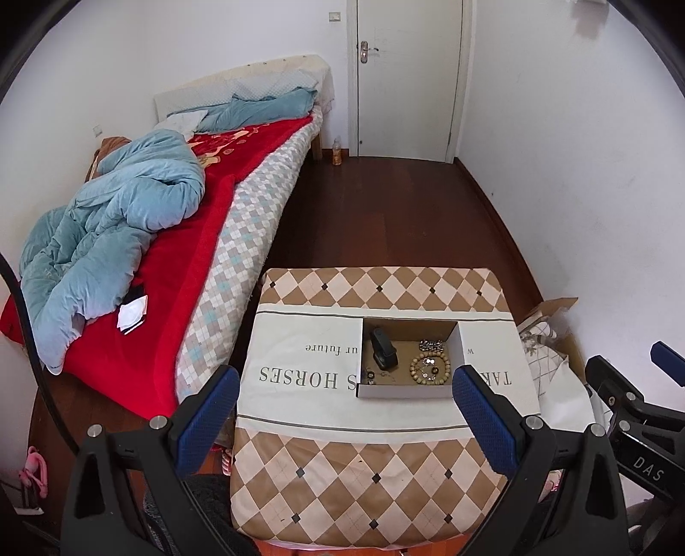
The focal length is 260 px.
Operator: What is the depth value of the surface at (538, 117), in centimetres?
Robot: 80.8 cm
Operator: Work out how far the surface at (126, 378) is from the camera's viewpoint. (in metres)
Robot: 0.398 m
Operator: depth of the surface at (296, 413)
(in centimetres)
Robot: 40.8 cm
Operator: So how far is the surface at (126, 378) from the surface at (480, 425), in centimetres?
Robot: 63.0 cm
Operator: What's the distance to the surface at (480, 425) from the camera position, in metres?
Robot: 0.082 m
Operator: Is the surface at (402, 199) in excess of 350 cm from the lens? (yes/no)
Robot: no
